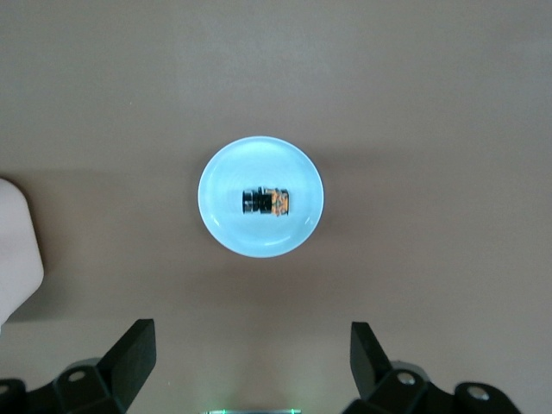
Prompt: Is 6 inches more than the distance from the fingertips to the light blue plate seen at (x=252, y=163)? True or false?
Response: False

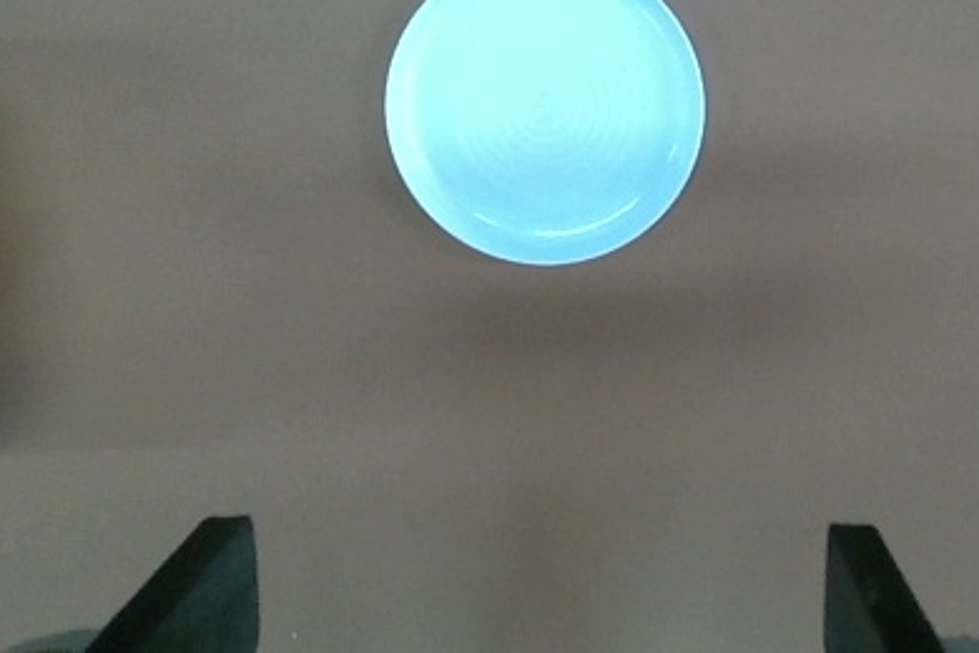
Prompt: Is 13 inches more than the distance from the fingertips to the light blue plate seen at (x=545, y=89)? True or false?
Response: False

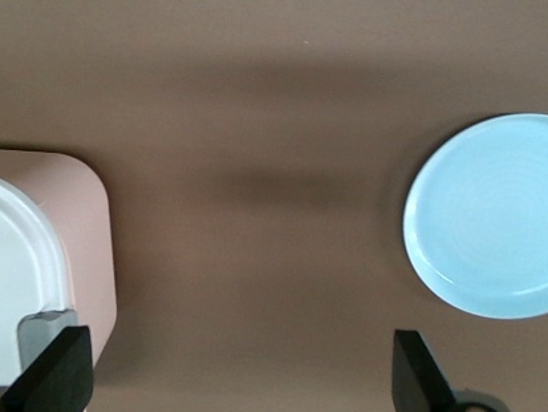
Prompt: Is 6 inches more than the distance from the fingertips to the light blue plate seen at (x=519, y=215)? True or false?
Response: False

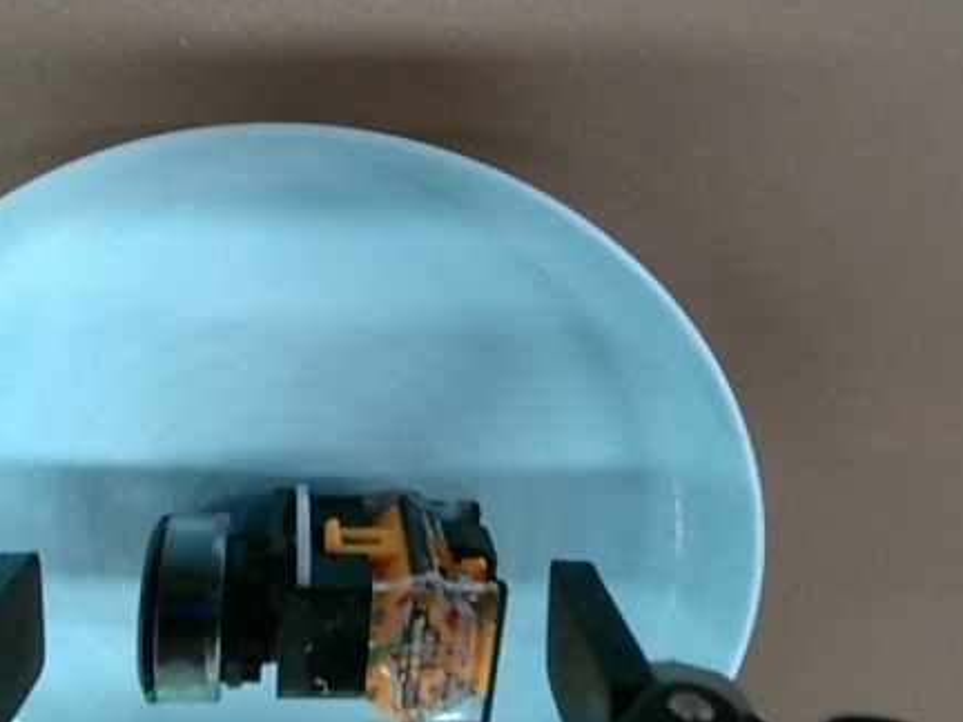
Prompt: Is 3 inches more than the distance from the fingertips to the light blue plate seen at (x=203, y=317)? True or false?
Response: True

